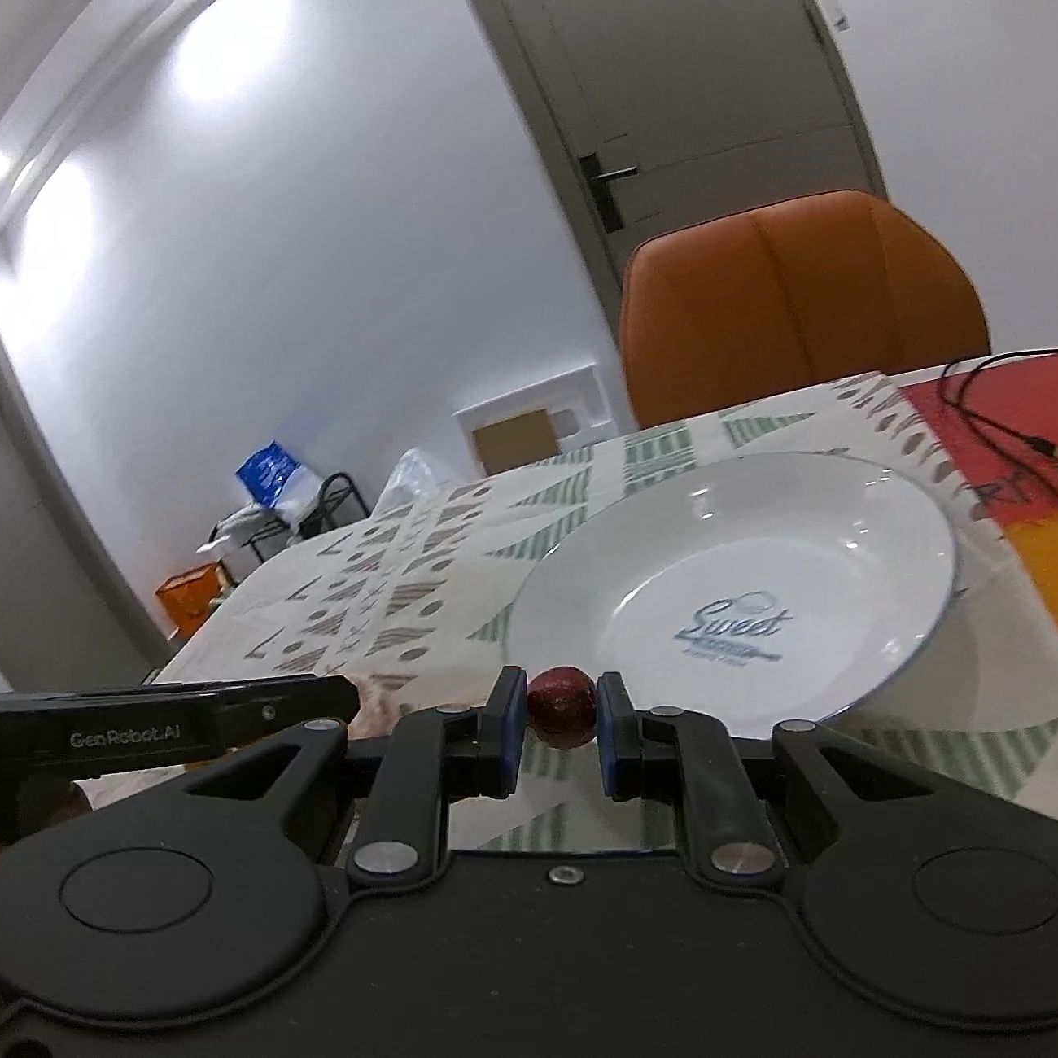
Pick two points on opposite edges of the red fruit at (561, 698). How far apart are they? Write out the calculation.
Real span ≈ 1.9 cm
Edge pixels: (561, 666), (561, 749)
Span in the image = 749 − 666 = 83 px
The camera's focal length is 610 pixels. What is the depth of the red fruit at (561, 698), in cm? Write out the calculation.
Depth = focal length × real span ÷ span in the image = 610 × 1.9 ÷ 83 = 14.0 cm
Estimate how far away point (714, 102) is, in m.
1.265
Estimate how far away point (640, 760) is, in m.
0.092
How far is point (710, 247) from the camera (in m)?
0.693
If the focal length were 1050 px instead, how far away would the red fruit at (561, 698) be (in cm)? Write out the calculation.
Depth = focal length × real span ÷ span in the image = 1050 × 1.9 ÷ 83 = 24.0 cm
